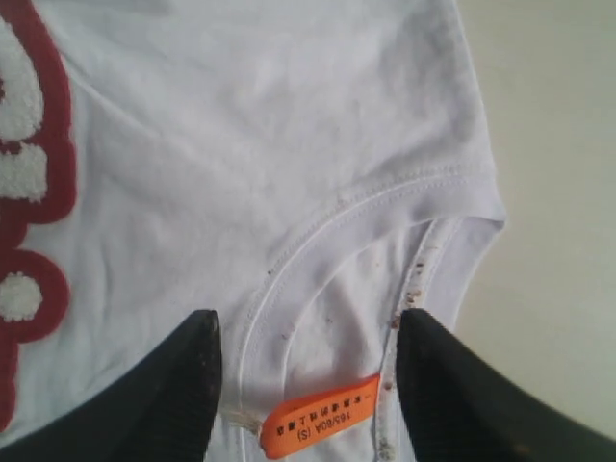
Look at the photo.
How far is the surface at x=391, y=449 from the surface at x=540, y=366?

roughly 70 mm

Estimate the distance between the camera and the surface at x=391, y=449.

Roughly 198 mm from the viewpoint.

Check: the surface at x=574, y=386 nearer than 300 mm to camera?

Yes

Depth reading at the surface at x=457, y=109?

The camera is 186 mm from the surface at x=457, y=109.

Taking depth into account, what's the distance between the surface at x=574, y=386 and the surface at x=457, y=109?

Looks like 123 mm.

